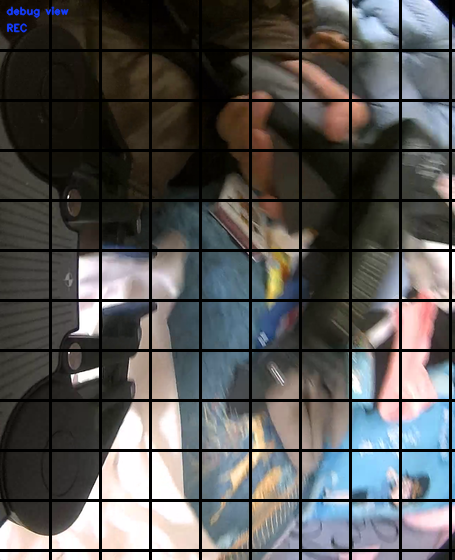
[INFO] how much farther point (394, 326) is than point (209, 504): 195 mm
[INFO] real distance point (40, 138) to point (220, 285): 235 mm
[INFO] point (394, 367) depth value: 434 mm
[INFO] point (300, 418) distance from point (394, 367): 297 mm
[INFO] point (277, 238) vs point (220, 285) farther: Point (277, 238)
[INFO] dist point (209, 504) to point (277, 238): 357 mm
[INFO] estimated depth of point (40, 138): 40 mm
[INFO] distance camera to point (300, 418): 307 mm
